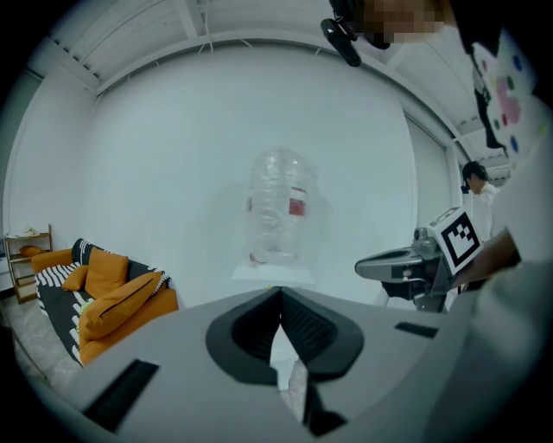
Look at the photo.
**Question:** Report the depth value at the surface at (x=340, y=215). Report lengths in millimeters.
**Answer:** It's about 733mm away.

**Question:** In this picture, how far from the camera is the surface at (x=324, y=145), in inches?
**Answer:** About 28.3in.

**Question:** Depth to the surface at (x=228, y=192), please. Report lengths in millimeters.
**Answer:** Estimated at 680mm.

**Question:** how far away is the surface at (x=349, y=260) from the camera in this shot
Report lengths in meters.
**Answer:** I'd estimate 0.743m.

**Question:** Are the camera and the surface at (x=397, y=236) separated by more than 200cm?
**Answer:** no

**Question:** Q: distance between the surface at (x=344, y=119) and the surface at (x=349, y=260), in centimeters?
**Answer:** Around 97.3cm.

